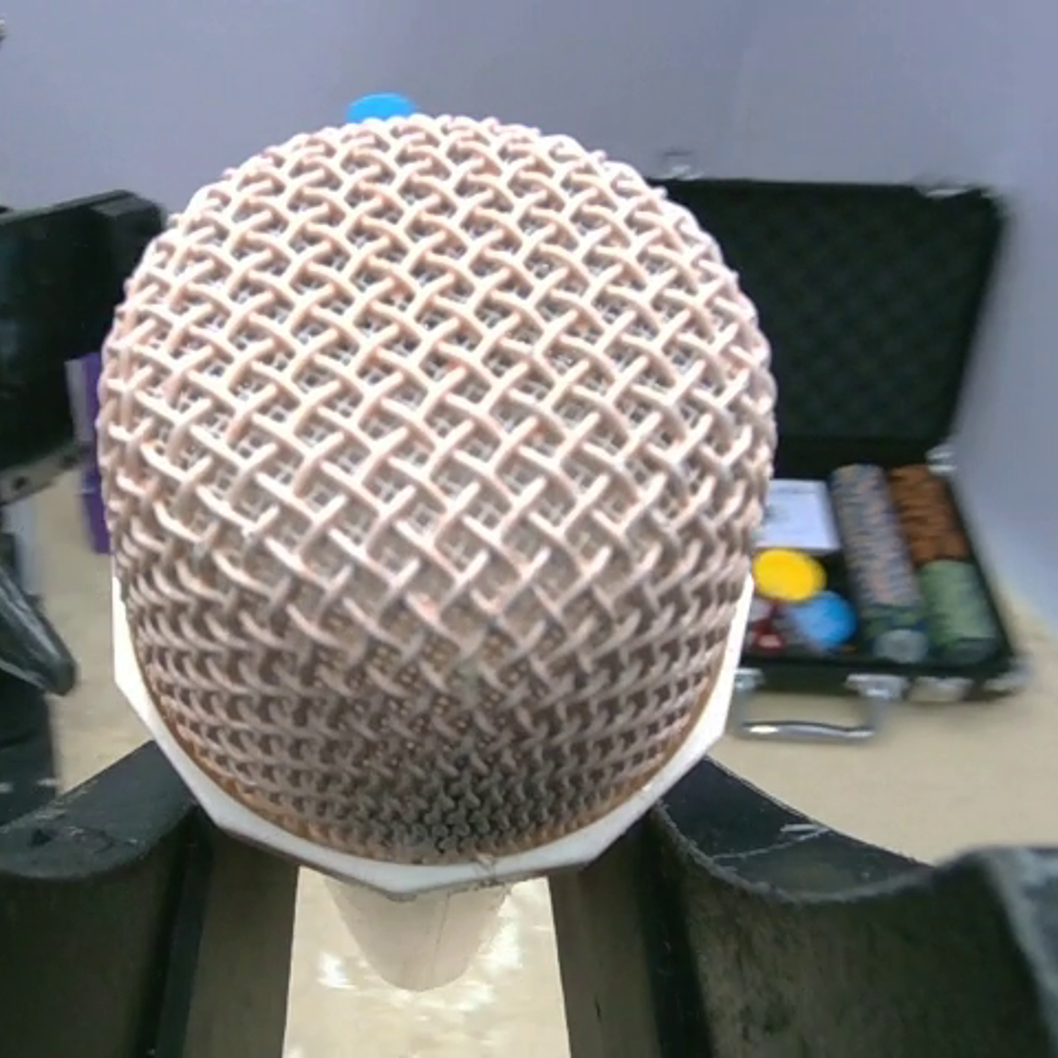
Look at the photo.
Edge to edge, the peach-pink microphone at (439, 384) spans 62 mm.
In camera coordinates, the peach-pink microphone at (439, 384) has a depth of 66 mm.
